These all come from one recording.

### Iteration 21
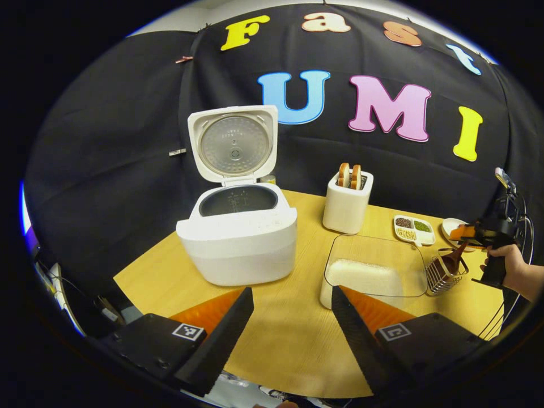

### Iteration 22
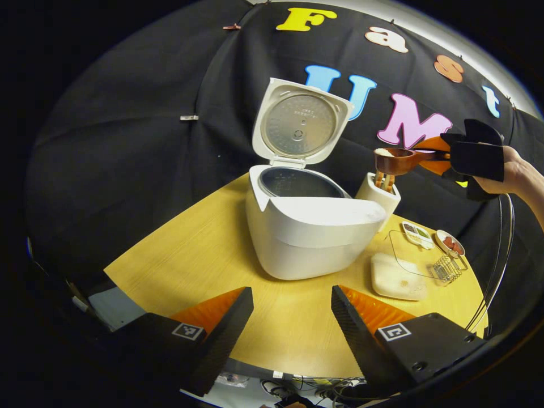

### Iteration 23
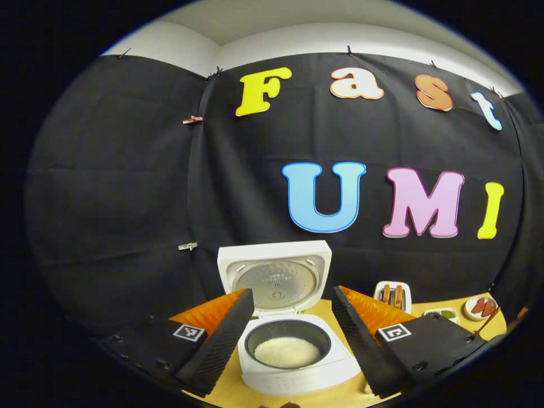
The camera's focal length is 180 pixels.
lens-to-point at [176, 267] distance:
76.6 centimeters.
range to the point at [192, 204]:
85.7 centimeters.
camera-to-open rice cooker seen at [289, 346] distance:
34.8 centimeters.
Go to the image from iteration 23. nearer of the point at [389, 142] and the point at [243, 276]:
The point at [243, 276].
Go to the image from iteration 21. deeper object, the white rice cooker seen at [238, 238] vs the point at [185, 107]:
The point at [185, 107].
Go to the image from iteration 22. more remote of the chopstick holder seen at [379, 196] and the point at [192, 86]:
The point at [192, 86].
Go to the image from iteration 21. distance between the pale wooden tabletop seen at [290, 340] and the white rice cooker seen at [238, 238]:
24.4 centimeters.
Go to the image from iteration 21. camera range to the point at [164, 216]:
92.9 centimeters.
